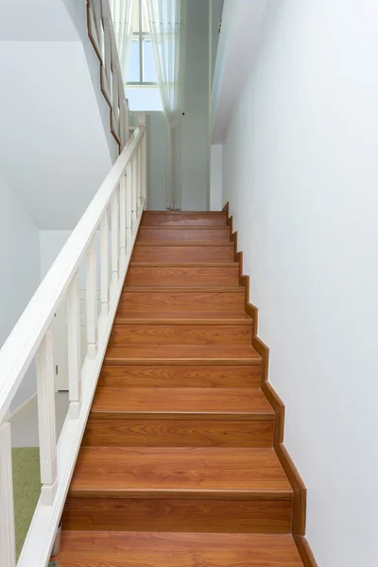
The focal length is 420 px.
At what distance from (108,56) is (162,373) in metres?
2.06

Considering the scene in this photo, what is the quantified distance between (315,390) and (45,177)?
278cm

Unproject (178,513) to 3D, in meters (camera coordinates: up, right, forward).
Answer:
(-0.90, -0.04, 1.65)

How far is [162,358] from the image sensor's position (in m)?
2.32

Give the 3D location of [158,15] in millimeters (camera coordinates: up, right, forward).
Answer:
(2787, -320, 4387)

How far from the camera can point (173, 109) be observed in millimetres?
4906

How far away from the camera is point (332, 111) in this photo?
4.18ft

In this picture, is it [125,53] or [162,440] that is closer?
[162,440]

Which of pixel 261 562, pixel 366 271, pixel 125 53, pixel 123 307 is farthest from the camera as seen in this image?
pixel 125 53

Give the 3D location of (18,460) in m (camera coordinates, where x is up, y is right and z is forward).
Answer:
(-1.16, -1.12, 2.76)

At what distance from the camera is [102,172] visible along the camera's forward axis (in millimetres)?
3225

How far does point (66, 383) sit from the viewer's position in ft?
14.2

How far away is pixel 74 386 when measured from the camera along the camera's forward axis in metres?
1.71

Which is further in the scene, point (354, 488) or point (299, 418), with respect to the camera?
point (299, 418)

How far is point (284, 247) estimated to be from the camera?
1853 mm

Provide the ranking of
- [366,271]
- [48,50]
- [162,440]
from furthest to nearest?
[48,50] → [162,440] → [366,271]

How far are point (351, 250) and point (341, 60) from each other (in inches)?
21.6

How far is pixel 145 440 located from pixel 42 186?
2.39 meters

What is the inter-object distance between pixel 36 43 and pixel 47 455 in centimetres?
211

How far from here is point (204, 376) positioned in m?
2.30

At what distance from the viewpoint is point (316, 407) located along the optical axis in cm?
142

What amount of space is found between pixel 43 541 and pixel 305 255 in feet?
4.20

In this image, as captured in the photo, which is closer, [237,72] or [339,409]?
[339,409]
